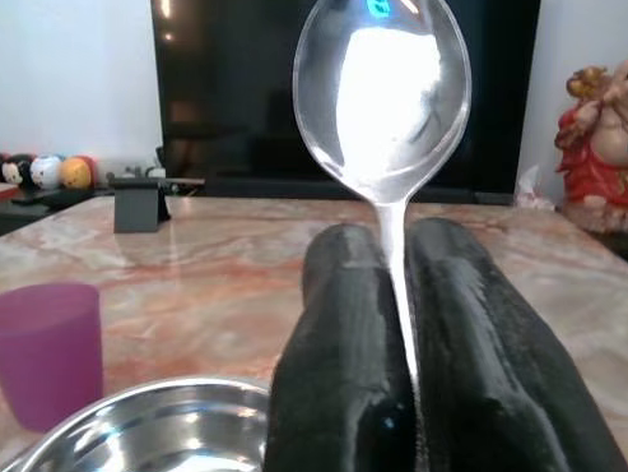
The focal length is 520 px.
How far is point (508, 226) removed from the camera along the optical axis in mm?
810

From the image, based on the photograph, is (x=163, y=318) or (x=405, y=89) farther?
(x=163, y=318)

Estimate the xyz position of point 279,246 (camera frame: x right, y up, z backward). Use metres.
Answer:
(-0.047, -0.016, -0.703)

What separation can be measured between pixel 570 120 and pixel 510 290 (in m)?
1.44

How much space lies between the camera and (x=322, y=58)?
0.12m

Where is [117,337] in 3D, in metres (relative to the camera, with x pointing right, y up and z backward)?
(-0.176, -0.091, -0.460)

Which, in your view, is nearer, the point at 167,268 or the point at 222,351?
the point at 222,351

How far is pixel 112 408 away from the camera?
0.28 metres

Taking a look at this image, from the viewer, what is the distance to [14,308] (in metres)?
0.34

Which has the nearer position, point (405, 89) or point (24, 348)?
point (405, 89)

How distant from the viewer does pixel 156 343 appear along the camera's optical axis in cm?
44.6

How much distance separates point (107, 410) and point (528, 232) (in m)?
0.68

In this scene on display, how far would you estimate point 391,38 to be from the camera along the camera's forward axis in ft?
0.39

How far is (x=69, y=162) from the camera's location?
175.3 cm

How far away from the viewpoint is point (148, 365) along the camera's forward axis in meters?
0.41

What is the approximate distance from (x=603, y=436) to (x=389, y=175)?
71 mm

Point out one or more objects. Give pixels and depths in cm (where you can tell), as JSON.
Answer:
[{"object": "red seated figurine", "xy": [620, 149], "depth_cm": 130.2}, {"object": "large black television screen", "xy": [237, 60]}]

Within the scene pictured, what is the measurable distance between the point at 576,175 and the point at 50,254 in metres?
1.30
